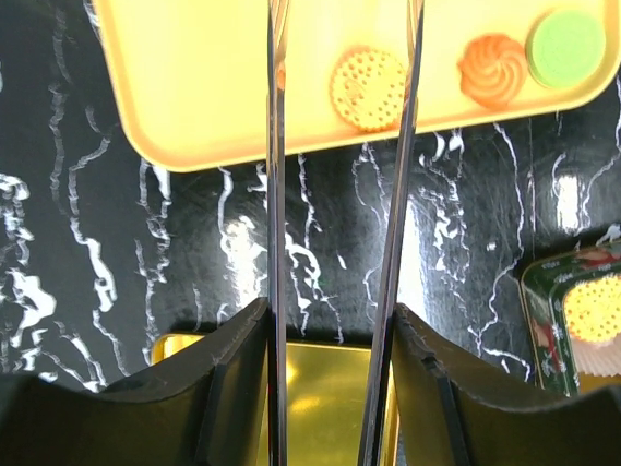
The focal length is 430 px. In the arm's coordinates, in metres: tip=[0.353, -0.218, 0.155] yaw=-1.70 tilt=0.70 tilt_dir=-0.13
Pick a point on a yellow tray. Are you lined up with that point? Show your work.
Yellow tray: pixel (184, 52)
Going straight down, the gripper lands at: (334, 251)
Offset right in the picture ≈ -0.095 m
Offset up in the picture ≈ 0.126 m
Picture right, in the arm's axes = (cos(yaw), sin(yaw)) = (cos(-1.70), sin(-1.70)) = (-0.129, -0.992)
Picture up, in the arm's axes = (-sin(yaw), cos(yaw)) = (0.992, -0.129)
Move = offset right * picture right + offset up * picture up = -0.095 * (-0.129, -0.992) + 0.126 * (0.992, -0.129) = (0.137, 0.078) m
New position = tip + move = (0.353, -0.218) + (0.137, 0.078) = (0.490, -0.140) m
Length of the move = sqrt(0.137^2 + 0.078^2) = 0.158 m
Lined up (within 0.02 m)? 0.158 >= 0.02, so no
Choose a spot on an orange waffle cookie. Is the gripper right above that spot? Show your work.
Orange waffle cookie: pixel (369, 79)
Going straight down, the gripper lands at: (334, 251)
Offset right in the picture ≈ 0.020 m
Offset up in the picture ≈ 0.109 m
Picture right, in the arm's axes = (cos(yaw), sin(yaw)) = (cos(-1.70), sin(-1.70)) = (-0.129, -0.992)
Picture up, in the arm's axes = (-sin(yaw), cos(yaw)) = (0.992, -0.129)
Move = offset right * picture right + offset up * picture up = 0.020 * (-0.129, -0.992) + 0.109 * (0.992, -0.129) = (0.106, -0.034) m
New position = tip + move = (0.353, -0.218) + (0.106, -0.034) = (0.459, -0.252) m
Length of the move = sqrt(0.106^2 + (-0.034)^2) = 0.111 m
Lined up (within 0.02 m)? 0.111 >= 0.02, so no
